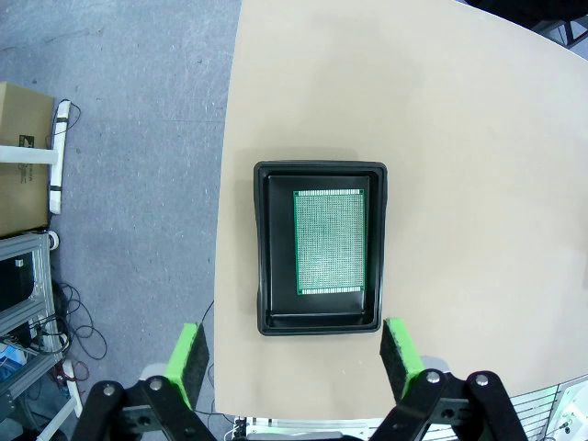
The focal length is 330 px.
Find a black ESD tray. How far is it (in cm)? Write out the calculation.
Location: (287, 312)
Edge pixels: (320, 161), (320, 333)
Apparent span = 333 - 161 = 172 px
True span: about 18.8 cm
Distance = focal length * true span / apparent span = 330 * 18.8 / 172 = 36.1 cm
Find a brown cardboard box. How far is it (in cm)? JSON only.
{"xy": [25, 109], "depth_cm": 94.0}
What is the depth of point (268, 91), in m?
0.35
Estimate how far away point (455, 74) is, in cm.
35.3
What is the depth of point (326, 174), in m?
0.35
